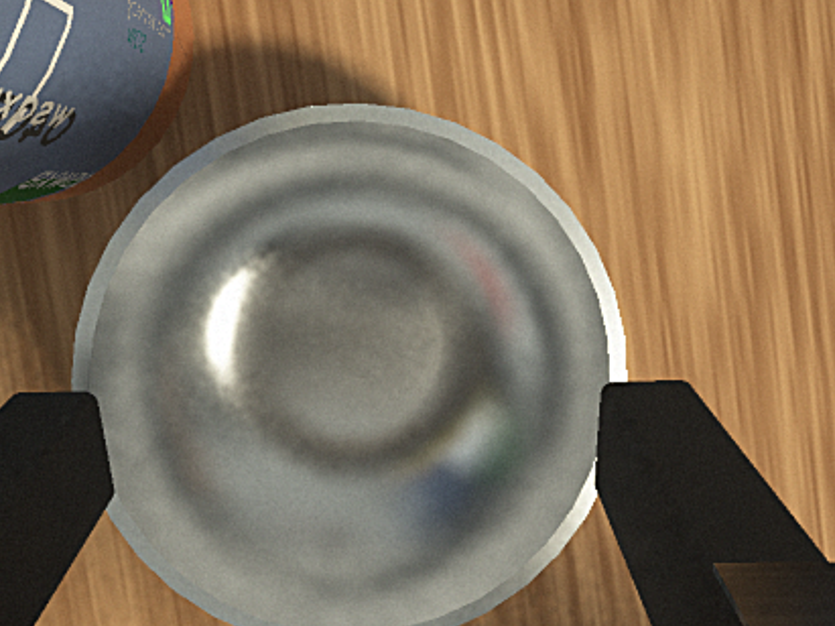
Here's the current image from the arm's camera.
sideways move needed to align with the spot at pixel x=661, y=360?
0.067 metres to the right
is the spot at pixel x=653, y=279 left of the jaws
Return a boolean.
False
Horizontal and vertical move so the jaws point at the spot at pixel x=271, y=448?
0.020 metres to the left; 0.026 metres down
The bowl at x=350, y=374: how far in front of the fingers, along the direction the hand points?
0.039 metres
